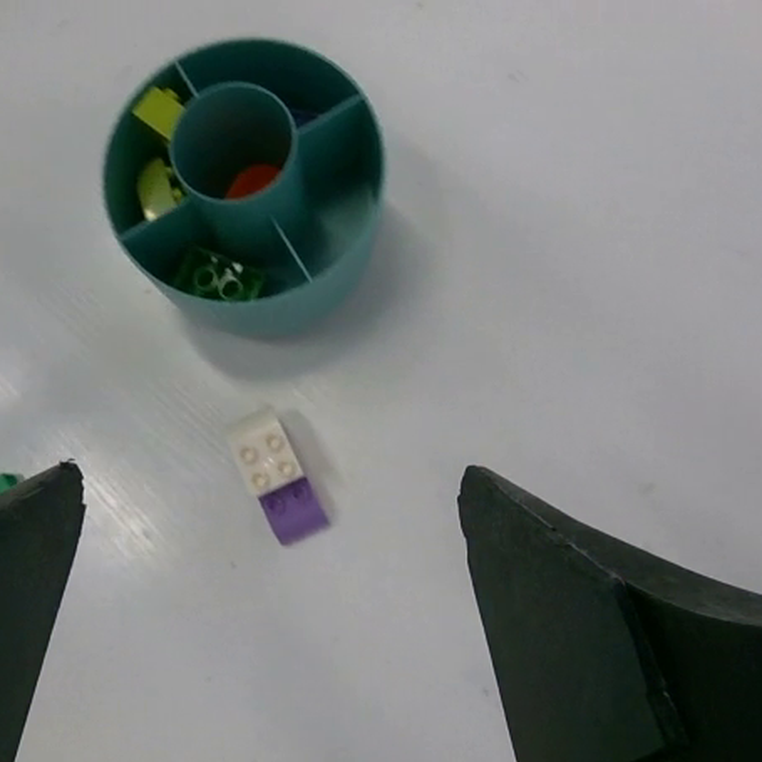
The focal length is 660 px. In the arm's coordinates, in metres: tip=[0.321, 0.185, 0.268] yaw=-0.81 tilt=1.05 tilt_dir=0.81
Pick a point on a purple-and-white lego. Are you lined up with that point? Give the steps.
Purple-and-white lego: at (278, 474)
Going straight down, the gripper lands at: (328, 500)
Error right in the image ≈ -0.026 m
Error up in the image ≈ 0.014 m
Image right, in the arm's axes = (cos(yaw), sin(yaw)) = (cos(-0.81), sin(-0.81)) = (0.689, -0.724)
Image up, in the arm's axes = (-sin(yaw), cos(yaw)) = (0.724, 0.689)
Move = error right × image right + error up × image up = -0.026 × (0.689, -0.724) + 0.014 × (0.724, 0.689) = (-0.008, 0.028) m
Target = tip + move = (0.321, 0.185) + (-0.008, 0.028) = (0.313, 0.213) m
Distance to move = √((-0.008)² + 0.028²) = 0.029 m
Lined up (within 0.02 m)? 0.029 ≥ 0.02, so no
